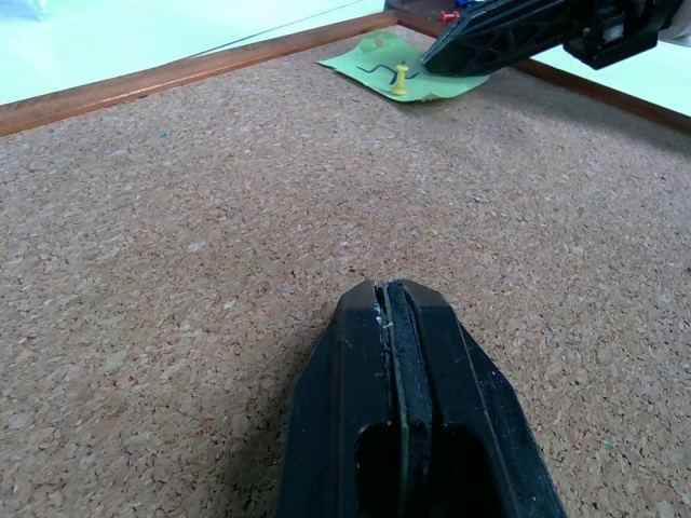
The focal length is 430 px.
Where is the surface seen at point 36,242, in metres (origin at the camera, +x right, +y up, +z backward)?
(-0.087, 0.005, -0.118)

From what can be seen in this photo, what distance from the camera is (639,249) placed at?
0.472 ft

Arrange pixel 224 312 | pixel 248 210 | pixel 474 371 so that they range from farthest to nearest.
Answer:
pixel 248 210 → pixel 224 312 → pixel 474 371

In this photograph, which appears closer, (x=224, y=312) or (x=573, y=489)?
(x=573, y=489)

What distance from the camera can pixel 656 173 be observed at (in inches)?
7.16

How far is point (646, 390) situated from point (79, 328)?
0.459 feet

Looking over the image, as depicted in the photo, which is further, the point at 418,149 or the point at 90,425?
the point at 418,149

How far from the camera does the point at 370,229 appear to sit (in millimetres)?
137

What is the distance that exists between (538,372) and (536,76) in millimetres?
208

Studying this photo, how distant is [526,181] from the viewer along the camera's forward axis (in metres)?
0.166

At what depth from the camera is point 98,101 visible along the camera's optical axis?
17.2cm

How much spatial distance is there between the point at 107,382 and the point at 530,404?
0.315ft

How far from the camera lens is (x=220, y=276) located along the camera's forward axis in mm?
116

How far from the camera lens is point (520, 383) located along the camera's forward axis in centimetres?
10.2

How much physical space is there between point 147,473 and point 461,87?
0.701ft

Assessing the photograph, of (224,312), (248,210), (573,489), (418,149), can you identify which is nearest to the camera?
(573,489)

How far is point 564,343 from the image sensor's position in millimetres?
112

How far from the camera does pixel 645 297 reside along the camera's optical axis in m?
0.128

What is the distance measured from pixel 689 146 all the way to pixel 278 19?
0.255 metres

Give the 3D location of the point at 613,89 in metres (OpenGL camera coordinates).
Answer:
(0.151, 0.097, -0.237)

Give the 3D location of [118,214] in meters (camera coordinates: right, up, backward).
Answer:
(-0.070, 0.014, -0.129)

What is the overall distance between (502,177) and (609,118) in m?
0.099

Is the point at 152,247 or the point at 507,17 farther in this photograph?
the point at 507,17
